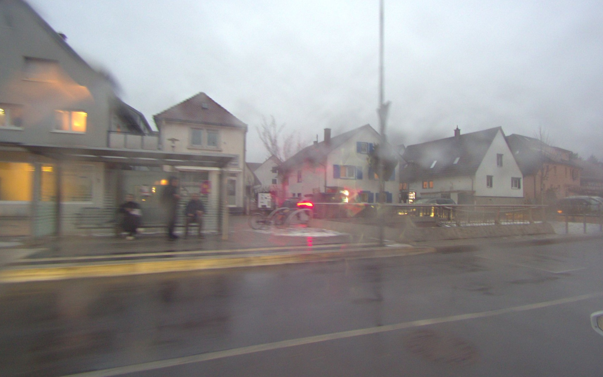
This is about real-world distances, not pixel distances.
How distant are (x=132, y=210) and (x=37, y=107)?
15199mm

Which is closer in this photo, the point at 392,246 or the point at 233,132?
the point at 392,246

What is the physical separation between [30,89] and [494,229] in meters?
24.6

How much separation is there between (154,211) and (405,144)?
145 ft

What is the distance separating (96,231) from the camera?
370 inches

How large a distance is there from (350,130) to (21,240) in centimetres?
2613

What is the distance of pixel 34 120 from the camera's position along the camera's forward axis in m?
18.3

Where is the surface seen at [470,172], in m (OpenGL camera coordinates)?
(18.52, 1.70, -34.06)

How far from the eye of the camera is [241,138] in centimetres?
2328

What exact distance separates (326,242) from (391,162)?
21106mm

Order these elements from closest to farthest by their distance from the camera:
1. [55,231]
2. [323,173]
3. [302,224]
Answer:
[55,231] < [302,224] < [323,173]

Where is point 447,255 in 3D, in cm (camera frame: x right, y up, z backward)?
(453, -199, -964)

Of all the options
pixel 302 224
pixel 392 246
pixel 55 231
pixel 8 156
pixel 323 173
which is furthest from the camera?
pixel 323 173

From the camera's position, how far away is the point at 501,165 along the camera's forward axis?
35.9 metres

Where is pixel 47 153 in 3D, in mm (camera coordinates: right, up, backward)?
(-6869, 910, -8503)

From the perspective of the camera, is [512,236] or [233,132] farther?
[233,132]

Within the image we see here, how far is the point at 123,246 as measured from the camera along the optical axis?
8.60m

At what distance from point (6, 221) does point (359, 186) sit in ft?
81.2

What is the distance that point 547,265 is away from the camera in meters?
6.75

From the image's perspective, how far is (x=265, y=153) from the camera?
16.7m

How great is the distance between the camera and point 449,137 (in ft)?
134

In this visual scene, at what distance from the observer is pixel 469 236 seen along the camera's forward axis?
9893 mm

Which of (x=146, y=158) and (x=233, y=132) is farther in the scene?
(x=233, y=132)
